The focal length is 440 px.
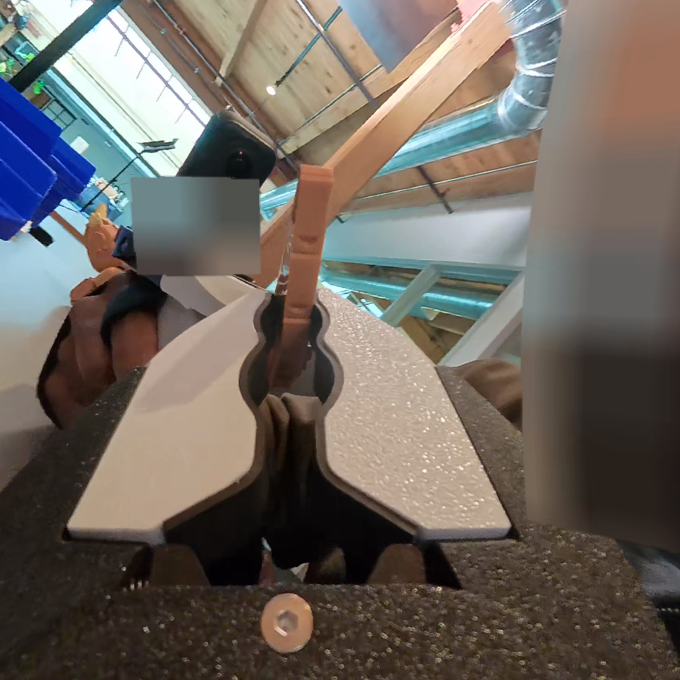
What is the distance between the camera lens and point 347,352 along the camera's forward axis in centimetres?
9.9

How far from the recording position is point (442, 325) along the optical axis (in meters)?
4.90

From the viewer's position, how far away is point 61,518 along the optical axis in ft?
0.20

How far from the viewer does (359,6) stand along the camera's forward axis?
205.5 centimetres

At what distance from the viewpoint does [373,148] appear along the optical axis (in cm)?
198.3

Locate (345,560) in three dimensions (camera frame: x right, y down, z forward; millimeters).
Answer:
(1, 170, 347)

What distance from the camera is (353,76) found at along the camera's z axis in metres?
3.44

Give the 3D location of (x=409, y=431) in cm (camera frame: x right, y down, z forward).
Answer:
(1.2, 1.6, 8.1)

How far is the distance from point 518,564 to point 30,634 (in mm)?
62

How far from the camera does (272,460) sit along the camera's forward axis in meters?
0.39

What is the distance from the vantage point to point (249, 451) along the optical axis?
2.94 inches

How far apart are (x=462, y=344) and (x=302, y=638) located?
2.72m

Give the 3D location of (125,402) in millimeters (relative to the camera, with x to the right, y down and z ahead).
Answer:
(-42, 12, 82)

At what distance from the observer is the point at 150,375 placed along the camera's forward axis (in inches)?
3.49
